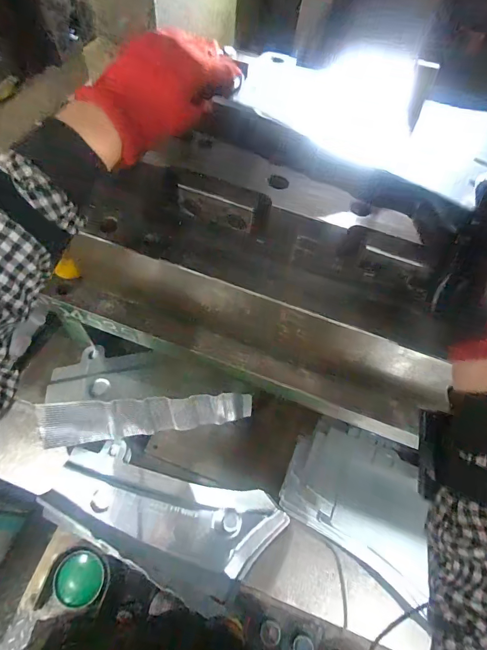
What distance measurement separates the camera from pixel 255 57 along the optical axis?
384 mm

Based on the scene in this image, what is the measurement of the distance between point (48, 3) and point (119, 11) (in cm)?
52.5

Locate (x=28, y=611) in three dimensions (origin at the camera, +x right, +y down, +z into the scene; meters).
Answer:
(-0.304, 0.404, 0.535)

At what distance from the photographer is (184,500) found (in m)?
0.52

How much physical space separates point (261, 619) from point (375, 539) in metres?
0.23

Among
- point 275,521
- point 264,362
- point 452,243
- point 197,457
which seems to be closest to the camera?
point 452,243

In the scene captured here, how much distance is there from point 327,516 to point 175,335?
314mm

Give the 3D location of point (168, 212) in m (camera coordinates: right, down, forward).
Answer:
(-0.082, -0.123, 0.406)

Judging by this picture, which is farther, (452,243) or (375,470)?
(375,470)

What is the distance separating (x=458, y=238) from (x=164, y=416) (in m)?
0.41

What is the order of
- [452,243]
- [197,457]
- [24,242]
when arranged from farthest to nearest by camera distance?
[197,457]
[452,243]
[24,242]

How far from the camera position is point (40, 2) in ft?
1.13

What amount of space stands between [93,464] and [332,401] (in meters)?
0.36

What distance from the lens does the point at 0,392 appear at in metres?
0.26

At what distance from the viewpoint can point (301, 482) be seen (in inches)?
20.73

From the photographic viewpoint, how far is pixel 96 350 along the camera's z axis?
582 mm

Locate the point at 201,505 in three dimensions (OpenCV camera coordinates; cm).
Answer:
(-5.8, 24.6, 51.7)

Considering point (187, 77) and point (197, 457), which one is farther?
point (197, 457)

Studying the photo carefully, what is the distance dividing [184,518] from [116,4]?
95.8 cm

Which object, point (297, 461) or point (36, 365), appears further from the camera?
point (36, 365)

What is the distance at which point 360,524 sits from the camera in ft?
1.60

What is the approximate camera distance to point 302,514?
0.52 meters

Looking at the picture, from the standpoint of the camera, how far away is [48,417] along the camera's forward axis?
50.8 centimetres
